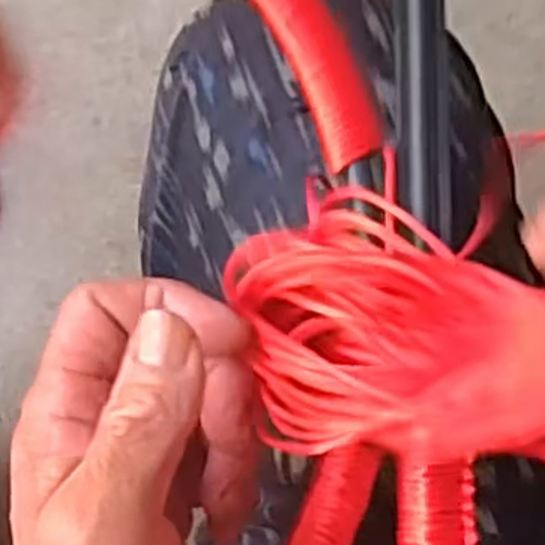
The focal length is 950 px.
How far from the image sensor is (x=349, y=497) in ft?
0.930

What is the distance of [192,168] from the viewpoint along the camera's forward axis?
0.407 metres

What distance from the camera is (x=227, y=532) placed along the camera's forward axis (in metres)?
0.284

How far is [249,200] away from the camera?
386mm

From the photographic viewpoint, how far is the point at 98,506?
21.4 centimetres

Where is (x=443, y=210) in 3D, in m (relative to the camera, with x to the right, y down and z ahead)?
(0.051, -0.017, 0.306)

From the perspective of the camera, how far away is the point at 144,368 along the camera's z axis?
0.781 feet

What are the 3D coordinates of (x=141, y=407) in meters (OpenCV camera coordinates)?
(-0.032, 0.033, 0.229)

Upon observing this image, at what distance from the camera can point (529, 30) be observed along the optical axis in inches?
33.32

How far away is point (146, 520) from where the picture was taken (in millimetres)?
220

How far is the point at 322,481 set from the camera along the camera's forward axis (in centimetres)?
28.7

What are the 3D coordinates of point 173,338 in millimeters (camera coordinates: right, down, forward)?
(-25, 17, 238)
